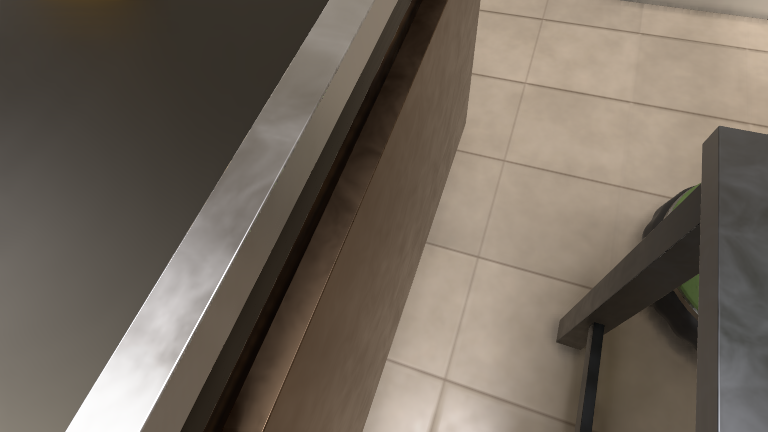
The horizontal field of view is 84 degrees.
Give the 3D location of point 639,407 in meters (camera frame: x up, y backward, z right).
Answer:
(-0.517, -1.163, 0.690)

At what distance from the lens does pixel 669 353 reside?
122.0 centimetres

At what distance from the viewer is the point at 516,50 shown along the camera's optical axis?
6.033ft

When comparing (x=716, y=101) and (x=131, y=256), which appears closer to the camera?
(x=131, y=256)

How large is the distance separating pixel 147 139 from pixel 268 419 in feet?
0.918

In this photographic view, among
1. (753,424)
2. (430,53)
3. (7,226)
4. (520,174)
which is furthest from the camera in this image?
(520,174)

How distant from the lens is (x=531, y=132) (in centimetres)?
162.7

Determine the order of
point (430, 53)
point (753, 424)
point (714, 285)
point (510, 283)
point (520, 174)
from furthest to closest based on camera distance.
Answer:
1. point (520, 174)
2. point (510, 283)
3. point (430, 53)
4. point (714, 285)
5. point (753, 424)

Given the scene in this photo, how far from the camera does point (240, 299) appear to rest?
11.08 inches

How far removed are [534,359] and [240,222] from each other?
117.7 cm

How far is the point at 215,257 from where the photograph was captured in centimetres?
26.3

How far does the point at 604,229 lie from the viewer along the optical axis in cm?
141.6

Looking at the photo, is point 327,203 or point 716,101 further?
point 716,101

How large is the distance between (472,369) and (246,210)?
112.1 cm

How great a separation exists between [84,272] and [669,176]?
5.552ft

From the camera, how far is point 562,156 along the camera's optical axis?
61.59 inches

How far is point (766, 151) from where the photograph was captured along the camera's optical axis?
53.7 cm

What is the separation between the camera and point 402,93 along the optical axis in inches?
23.47

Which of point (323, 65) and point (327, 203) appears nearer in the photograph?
point (323, 65)

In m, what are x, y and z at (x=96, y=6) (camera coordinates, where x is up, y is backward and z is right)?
(0.227, -0.467, -0.312)

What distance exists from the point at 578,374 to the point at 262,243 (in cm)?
119.9

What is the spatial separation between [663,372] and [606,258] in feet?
1.157

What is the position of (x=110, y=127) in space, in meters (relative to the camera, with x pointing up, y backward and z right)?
(0.078, -0.379, -0.241)
